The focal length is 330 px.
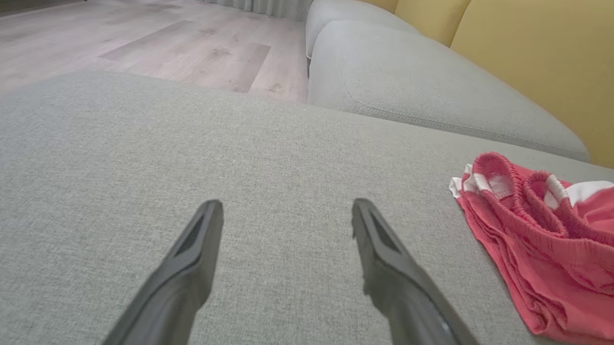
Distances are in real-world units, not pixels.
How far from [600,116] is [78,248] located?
38.88 inches

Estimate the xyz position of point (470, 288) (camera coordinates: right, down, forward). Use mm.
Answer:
(108, 77, 221)

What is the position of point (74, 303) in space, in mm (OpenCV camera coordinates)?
(-121, 68, 159)

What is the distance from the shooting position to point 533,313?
0.210 m

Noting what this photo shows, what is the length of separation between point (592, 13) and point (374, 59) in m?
0.551

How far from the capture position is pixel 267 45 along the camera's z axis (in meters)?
2.318

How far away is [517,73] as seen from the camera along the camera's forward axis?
3.501ft

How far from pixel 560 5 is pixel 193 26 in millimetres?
2165

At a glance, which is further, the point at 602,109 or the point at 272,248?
the point at 602,109

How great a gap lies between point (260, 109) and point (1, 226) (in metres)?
0.278

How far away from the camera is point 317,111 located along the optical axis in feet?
1.458

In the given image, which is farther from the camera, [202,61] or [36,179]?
[202,61]

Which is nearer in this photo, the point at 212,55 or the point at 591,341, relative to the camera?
the point at 591,341

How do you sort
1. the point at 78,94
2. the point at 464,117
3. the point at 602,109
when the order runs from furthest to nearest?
the point at 602,109, the point at 464,117, the point at 78,94

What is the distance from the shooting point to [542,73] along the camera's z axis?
3.155 feet

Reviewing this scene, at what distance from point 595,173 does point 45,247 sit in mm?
614

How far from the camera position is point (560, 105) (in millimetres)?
873

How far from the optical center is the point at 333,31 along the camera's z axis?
4.231 feet

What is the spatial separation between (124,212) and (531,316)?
0.270m

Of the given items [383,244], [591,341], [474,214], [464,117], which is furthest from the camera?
[464,117]

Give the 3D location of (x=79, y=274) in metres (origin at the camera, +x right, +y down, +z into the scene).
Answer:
(-0.126, 0.057, 0.171)

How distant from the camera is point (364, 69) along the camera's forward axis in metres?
0.791

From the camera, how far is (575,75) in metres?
0.847
